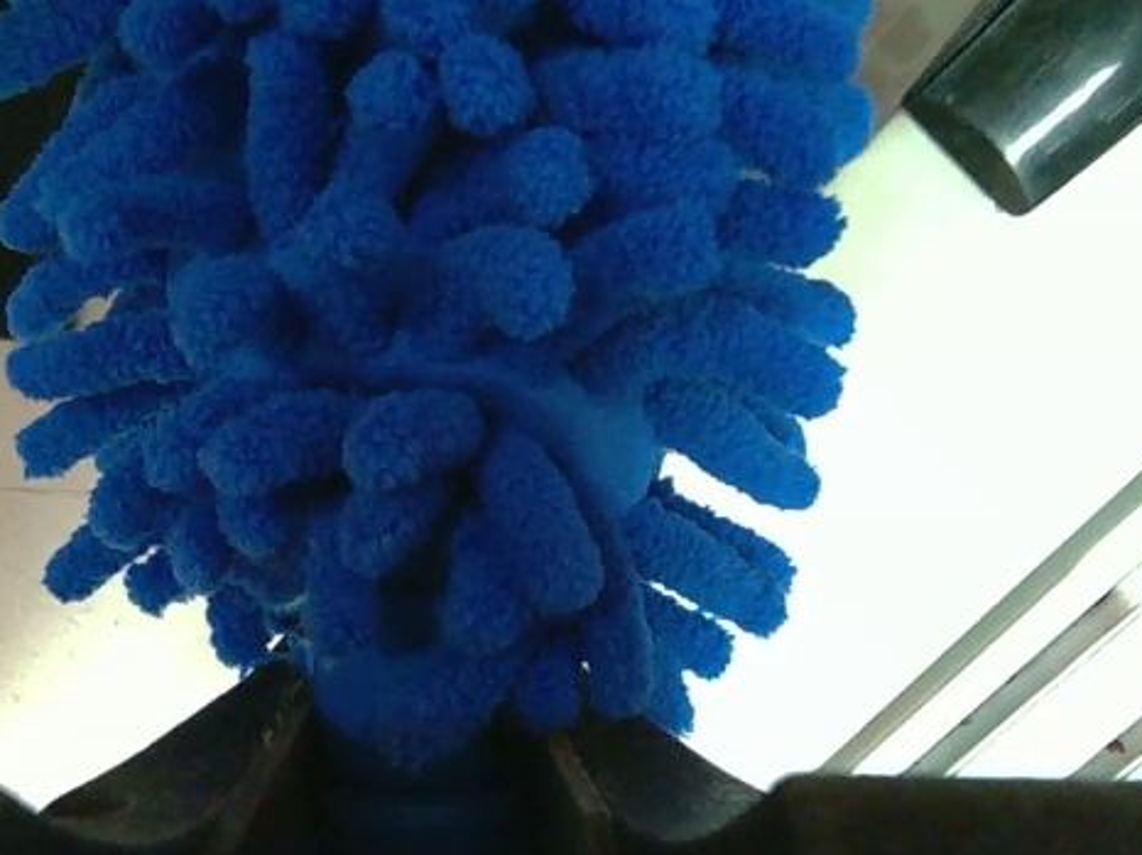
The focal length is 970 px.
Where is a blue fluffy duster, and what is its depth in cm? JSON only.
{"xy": [444, 207], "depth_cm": 9.2}
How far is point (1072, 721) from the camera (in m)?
0.218
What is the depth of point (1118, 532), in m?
0.203
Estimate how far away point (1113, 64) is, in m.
0.125
